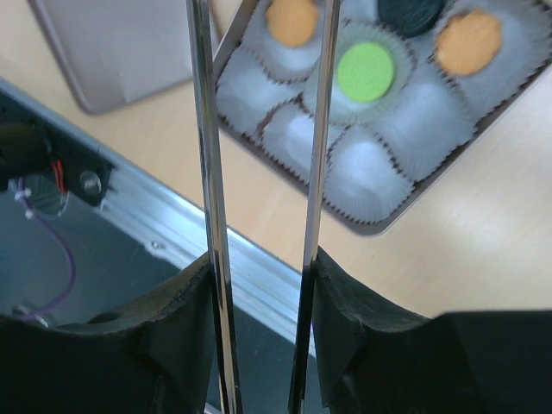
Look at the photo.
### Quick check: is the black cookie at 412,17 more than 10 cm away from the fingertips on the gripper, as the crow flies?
Yes

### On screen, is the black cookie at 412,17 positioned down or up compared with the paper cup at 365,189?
Up

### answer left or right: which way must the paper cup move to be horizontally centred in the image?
Left

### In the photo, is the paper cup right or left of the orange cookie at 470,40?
Left

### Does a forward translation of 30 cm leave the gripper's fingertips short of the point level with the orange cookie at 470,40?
No

